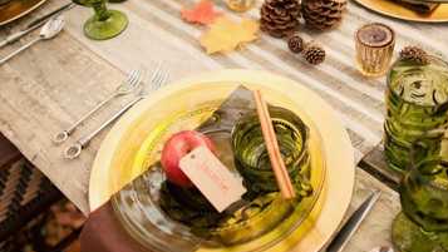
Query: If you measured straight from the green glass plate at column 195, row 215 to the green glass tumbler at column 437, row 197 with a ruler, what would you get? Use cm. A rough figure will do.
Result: 27
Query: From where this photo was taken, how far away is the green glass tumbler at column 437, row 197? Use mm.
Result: 809
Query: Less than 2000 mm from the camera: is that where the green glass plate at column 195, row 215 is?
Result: yes
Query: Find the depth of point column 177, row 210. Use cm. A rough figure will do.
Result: 91
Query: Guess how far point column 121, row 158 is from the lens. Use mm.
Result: 970
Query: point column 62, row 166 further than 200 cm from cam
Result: no
